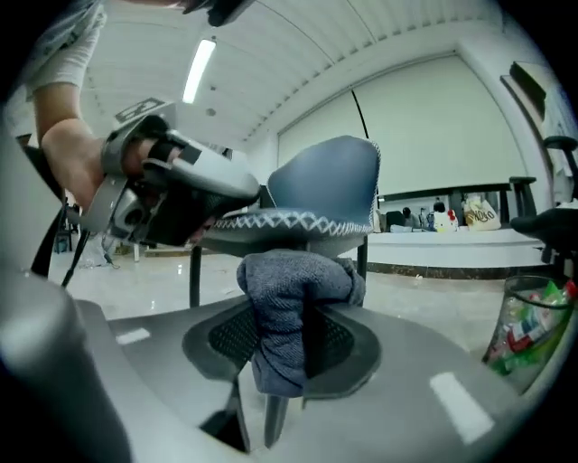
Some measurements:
additional distance the spot at [263, 146] beyond the spot at [397, 227] (centimetres): 155
depth reading for the spot at [355, 133] (centimetres): 151
line length the spot at [263, 146] to the spot at [397, 227] (centimetres): 294
Euclidean the spot at [355, 133]–the spot at [217, 114] (centimetres): 277
camera proximity the spot at [308, 107] vs the spot at [268, 136]: spot at [308, 107]
estimated depth of the spot at [217, 114] (centimetres): 222
the spot at [263, 178] depth estimate (centimetres): 272
